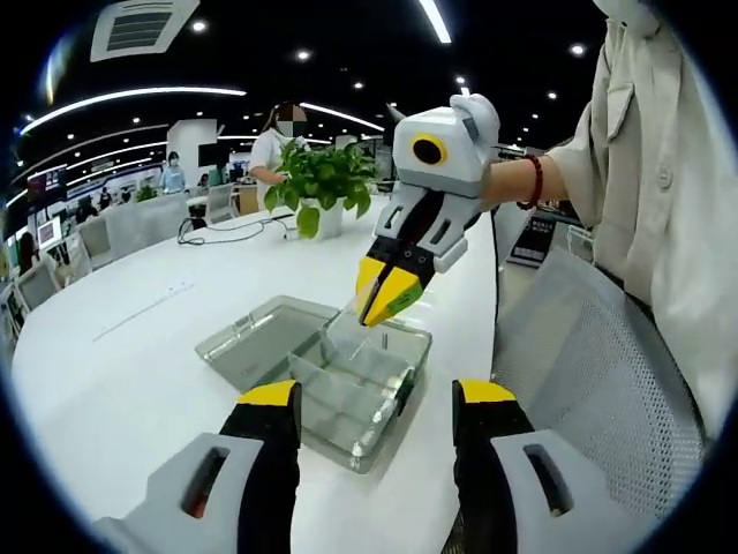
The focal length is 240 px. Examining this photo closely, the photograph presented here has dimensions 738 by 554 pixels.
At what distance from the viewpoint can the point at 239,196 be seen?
3.562 metres

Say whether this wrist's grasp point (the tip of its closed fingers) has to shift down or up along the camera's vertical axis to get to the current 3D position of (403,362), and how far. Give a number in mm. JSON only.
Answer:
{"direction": "down", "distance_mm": 24}

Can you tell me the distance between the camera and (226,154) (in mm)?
3031

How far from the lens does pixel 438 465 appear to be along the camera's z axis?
0.157 m

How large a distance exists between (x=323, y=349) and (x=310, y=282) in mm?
223

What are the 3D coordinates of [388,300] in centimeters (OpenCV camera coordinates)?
(0.9, 1.7, 16.6)

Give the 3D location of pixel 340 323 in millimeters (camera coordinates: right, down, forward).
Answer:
(-24, 34, 169)

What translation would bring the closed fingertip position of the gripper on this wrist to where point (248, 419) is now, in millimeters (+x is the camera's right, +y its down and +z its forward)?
(-48, -8, -50)

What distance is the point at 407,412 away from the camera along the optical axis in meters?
0.214

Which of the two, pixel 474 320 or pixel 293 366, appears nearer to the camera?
pixel 293 366

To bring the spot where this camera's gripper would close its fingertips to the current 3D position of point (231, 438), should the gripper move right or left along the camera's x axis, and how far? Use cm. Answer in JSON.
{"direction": "left", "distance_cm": 4.8}

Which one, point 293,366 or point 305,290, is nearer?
point 293,366

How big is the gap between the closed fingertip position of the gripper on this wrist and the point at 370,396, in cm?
7.2

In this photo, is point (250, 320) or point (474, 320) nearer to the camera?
point (250, 320)

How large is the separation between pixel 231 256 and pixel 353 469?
1.997 feet

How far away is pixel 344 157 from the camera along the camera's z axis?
0.646 m

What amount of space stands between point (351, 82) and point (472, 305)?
500.9 cm

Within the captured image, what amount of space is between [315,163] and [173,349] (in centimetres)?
59.6

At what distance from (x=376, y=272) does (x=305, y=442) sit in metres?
0.165

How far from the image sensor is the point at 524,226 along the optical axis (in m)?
1.153

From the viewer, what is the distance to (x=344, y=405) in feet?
0.710

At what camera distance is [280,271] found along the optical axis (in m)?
0.506

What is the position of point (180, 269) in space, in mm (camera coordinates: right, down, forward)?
(-517, -16, 494)

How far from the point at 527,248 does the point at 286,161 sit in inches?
117.37

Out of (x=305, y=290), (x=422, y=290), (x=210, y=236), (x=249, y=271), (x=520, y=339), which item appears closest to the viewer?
(x=422, y=290)

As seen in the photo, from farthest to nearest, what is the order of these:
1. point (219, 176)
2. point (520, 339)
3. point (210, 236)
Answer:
1. point (219, 176)
2. point (210, 236)
3. point (520, 339)

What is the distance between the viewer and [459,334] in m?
0.334
